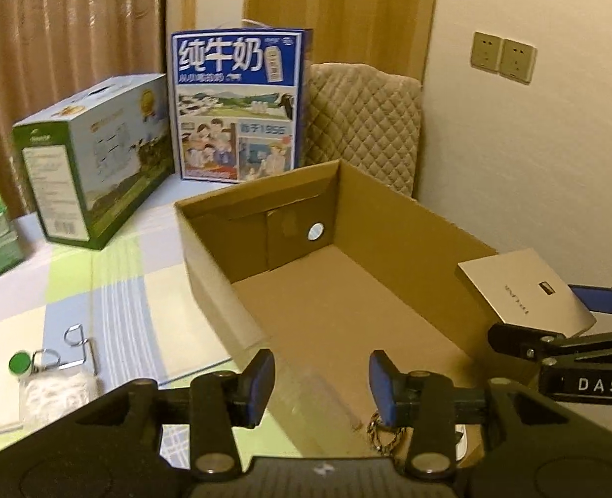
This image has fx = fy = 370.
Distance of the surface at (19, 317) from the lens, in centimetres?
36.4

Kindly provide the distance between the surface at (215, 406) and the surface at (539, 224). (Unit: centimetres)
84.0

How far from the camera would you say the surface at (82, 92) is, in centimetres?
48.2

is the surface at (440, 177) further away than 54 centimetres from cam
Yes

